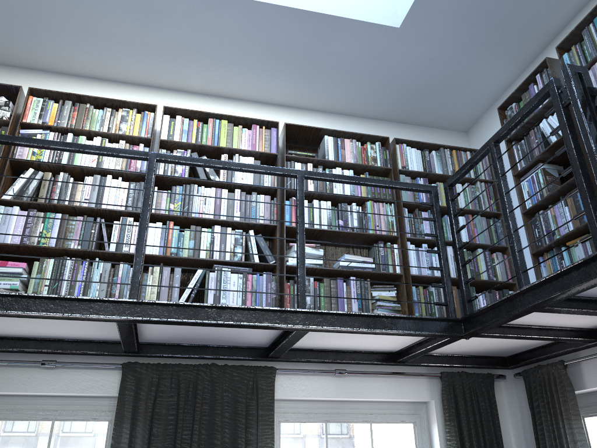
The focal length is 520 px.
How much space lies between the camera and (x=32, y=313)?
2298 millimetres

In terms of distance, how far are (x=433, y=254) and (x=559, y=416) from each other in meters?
1.26

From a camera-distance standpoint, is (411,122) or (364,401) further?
(411,122)

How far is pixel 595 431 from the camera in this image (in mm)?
3196

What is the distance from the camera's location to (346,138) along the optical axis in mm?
4123

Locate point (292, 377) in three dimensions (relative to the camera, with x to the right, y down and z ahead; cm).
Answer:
(-4, 114, 339)

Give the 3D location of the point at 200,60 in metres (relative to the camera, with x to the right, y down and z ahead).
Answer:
(-0.74, -1.07, 3.87)

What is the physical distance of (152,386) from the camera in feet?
10.1

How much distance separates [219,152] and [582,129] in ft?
7.86

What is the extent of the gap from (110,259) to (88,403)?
878mm

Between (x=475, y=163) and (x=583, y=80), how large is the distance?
30.5 inches

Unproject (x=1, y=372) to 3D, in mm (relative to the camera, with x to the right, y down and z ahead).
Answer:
(-1725, 982, 3001)

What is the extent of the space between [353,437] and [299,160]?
77.4 inches

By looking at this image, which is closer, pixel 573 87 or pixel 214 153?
pixel 573 87

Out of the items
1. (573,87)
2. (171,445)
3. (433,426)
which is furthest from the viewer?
(433,426)

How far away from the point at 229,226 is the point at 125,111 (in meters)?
1.12

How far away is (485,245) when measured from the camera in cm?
390

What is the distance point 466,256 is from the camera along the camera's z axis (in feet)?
12.6

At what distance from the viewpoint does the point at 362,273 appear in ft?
11.7

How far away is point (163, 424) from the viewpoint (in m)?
3.00

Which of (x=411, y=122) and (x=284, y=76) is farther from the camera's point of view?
(x=411, y=122)

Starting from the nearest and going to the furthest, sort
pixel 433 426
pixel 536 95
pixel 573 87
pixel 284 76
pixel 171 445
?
1. pixel 573 87
2. pixel 536 95
3. pixel 171 445
4. pixel 433 426
5. pixel 284 76

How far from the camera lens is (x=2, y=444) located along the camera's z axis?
2968 millimetres
